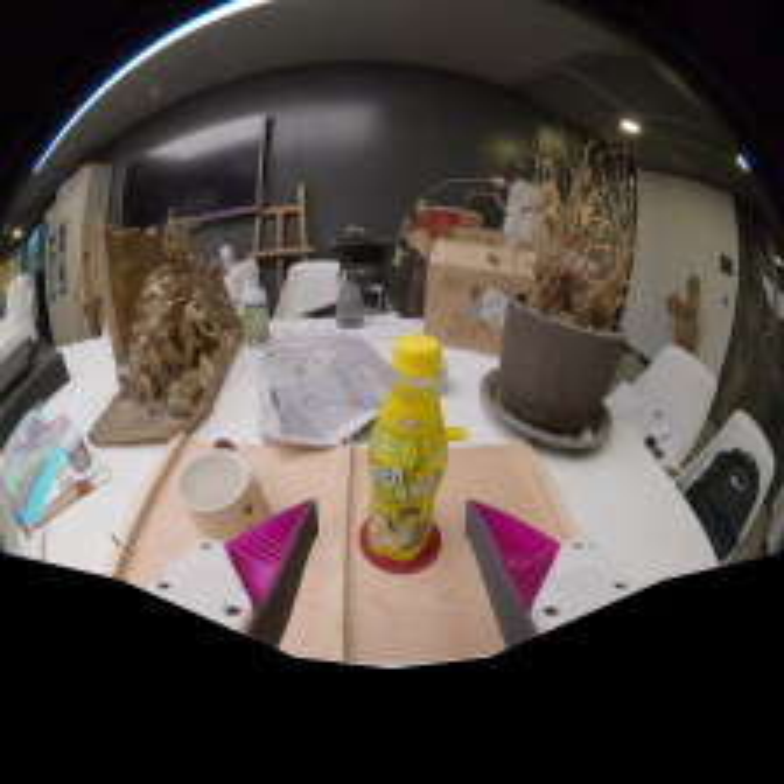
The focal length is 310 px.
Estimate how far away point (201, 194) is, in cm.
165.7
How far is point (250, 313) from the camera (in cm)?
66.9
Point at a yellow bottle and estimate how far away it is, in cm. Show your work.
Location: (407, 453)
Opposite edges: (369, 448), (446, 448)
Apparent size = 446 - 369 = 77 px
Physical size ~ 5.6 cm
Distance from the camera = focal length * physical size / apparent size = 310 * 5.6 / 77 = 22.5 cm
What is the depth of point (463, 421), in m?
0.517
